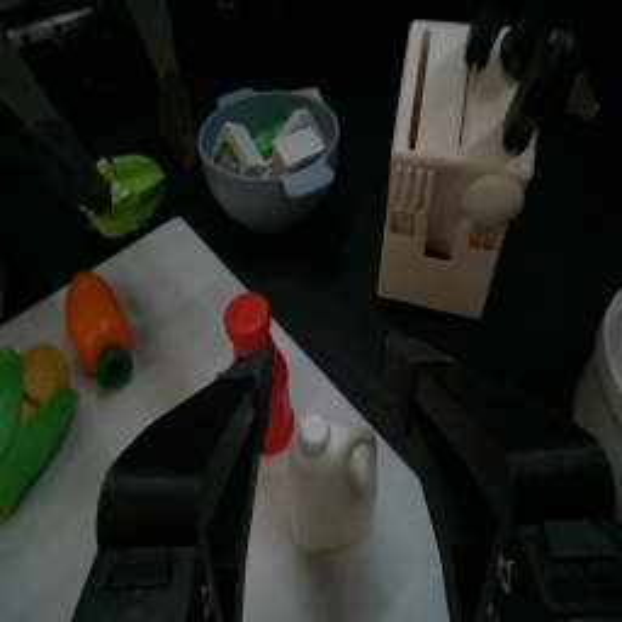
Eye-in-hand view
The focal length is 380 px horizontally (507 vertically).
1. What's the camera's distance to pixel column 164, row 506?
It's 70 mm away.
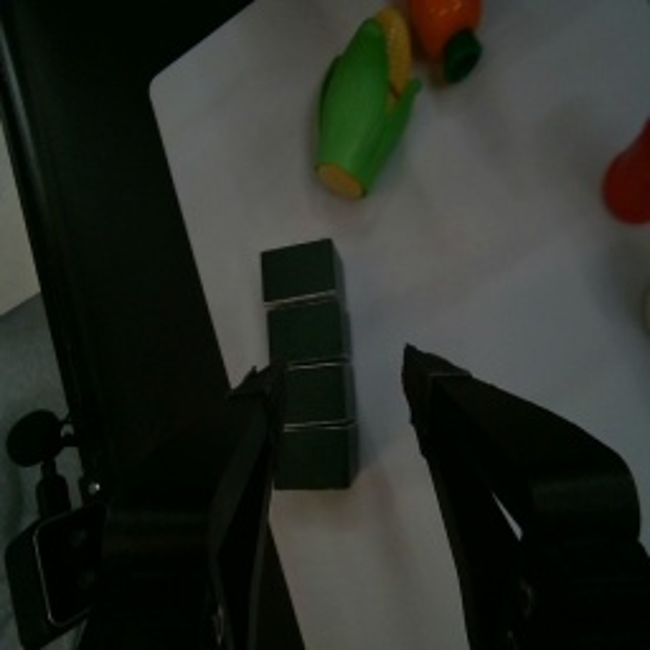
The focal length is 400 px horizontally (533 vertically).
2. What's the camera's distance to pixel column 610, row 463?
It's 74 mm away.
